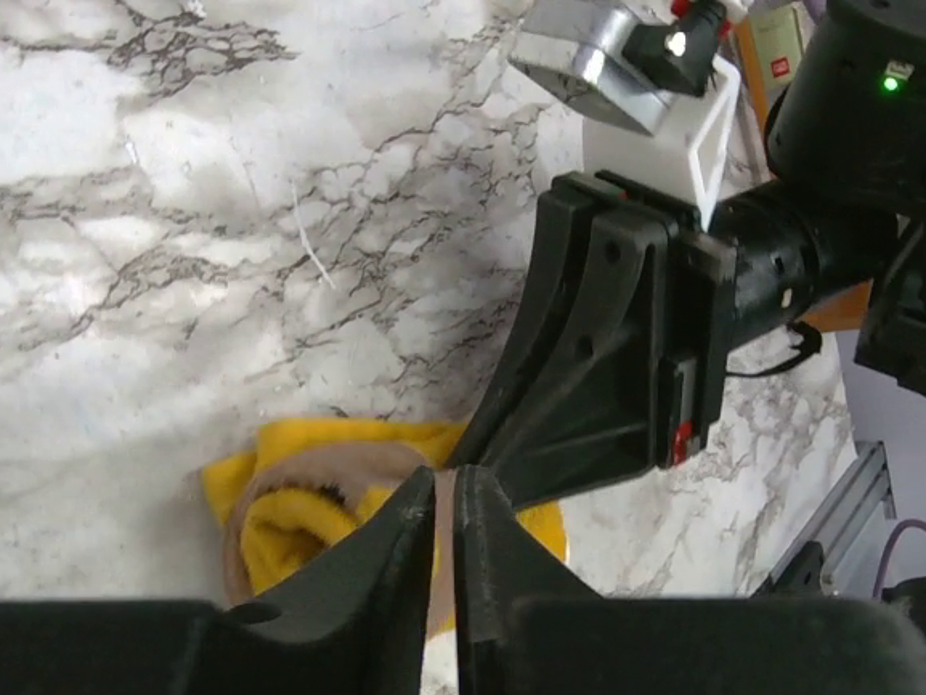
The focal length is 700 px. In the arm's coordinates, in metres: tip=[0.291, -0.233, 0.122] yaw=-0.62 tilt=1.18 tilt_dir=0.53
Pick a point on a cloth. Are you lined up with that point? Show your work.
Cloth: at (296, 490)
Going straight down, the gripper lands at: (244, 481)
Offset right in the picture ~ 0.007 m
Offset up in the picture ~ -0.003 m
Picture right, in the arm's axes = (cos(yaw), sin(yaw)) = (cos(-0.62), sin(-0.62)) = (0.814, -0.581)
Picture up, in the arm's axes = (-sin(yaw), cos(yaw)) = (0.581, 0.814)
Move = offset right * picture right + offset up * picture up = 0.007 * (0.814, -0.581) + (-0.003) * (0.581, 0.814) = (0.004, -0.007) m
Target = tip + move = (0.291, -0.233) + (0.004, -0.007) = (0.295, -0.240) m
Length of the move = sqrt(0.004**2 + (-0.007)**2) = 0.008 m
Lined up (within 0.02 m)? 0.008 < 0.02, so yes
